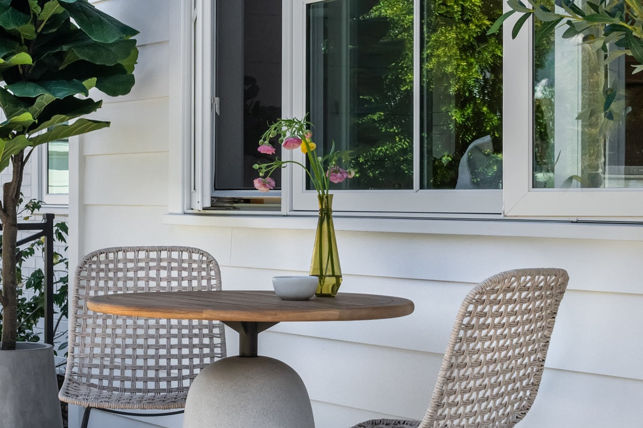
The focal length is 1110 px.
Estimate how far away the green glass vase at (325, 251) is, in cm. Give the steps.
Endpoints: (319, 193), (331, 296)
Real size ~ 26.9 cm
Apparent size = sqrt((331 - 319)**2 + (296 - 193)**2) = 104 px
Depth = focal length * real size / apparent size = 1110 * 26.9 / 104 = 287.1 cm
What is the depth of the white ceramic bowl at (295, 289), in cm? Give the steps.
Endpoints: (273, 287), (317, 286)
Real size ~ 11.1 cm
Apparent size = sqrt((317 - 273)**2 + (287 - 286)**2) = 44 px
Depth = focal length * real size / apparent size = 1110 * 11.1 / 44 = 280.0 cm
